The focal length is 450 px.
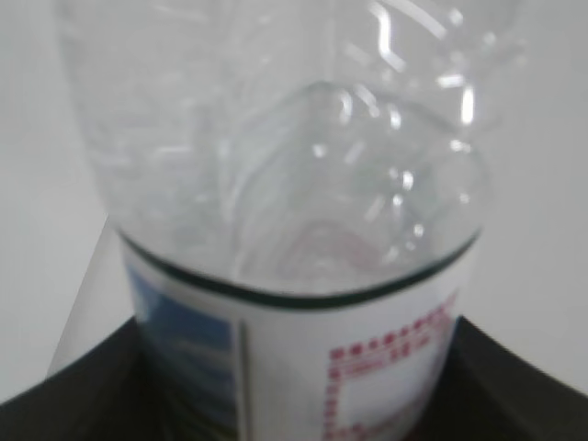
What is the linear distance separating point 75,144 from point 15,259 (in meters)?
0.128

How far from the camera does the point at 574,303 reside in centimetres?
29.5

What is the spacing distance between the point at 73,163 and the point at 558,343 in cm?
44.3

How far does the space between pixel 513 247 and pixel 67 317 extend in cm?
42.0

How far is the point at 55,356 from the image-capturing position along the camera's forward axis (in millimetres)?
447

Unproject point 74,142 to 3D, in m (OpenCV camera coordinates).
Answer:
(-0.221, -0.061, 0.454)

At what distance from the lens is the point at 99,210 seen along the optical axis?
1.651ft

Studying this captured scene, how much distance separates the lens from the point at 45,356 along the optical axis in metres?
0.439

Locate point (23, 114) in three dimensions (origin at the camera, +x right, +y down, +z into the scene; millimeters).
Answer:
(-231, -76, 385)

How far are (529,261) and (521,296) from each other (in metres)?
0.025

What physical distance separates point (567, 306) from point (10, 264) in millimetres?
428

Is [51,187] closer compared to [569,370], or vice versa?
[569,370]

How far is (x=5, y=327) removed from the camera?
386 mm

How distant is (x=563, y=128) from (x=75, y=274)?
1.529 feet

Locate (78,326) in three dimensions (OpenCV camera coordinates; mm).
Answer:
(-216, 122, 452)

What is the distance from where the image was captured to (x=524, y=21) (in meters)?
0.373

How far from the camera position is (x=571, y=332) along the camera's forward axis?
0.290m

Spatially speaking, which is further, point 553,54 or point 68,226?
point 68,226

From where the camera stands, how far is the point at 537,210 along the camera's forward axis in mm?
320

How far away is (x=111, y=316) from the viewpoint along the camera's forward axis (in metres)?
0.452

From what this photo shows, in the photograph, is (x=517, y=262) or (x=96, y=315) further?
(x=96, y=315)
